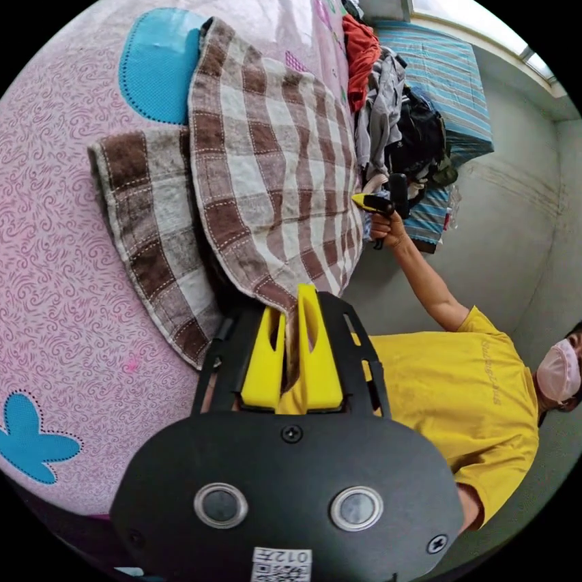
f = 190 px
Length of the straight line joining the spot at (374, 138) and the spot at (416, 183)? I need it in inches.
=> 26.6 in.
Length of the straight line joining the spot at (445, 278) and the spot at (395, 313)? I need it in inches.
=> 35.5 in.
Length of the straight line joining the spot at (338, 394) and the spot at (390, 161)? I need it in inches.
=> 47.8 in.
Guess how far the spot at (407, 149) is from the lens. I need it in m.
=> 0.789 m.
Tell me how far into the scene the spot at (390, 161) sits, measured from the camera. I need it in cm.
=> 84.4 cm.
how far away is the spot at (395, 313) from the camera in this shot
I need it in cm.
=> 262.7 cm.
